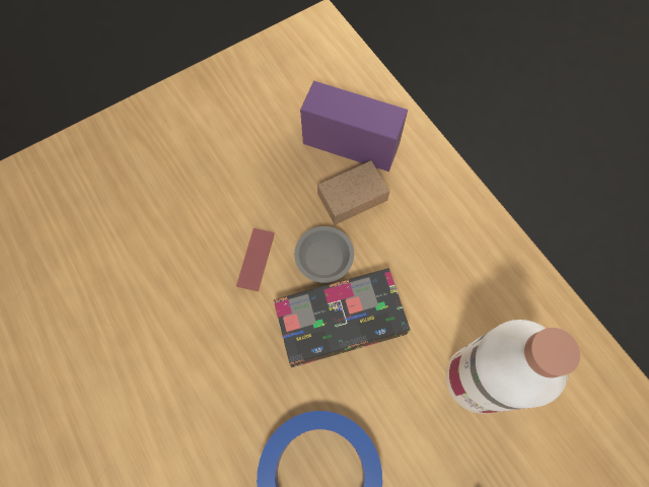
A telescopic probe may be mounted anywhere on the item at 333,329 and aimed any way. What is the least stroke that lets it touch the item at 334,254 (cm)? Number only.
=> 0.5
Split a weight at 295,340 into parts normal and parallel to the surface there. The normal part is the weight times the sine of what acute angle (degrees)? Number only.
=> 90
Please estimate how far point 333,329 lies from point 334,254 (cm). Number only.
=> 8.5
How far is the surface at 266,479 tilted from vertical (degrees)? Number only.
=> 90
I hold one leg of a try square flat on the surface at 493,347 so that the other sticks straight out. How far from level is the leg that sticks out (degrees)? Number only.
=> 28
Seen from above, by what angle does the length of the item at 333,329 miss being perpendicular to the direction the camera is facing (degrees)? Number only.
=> 16
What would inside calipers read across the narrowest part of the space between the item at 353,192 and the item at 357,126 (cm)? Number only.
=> 0.6
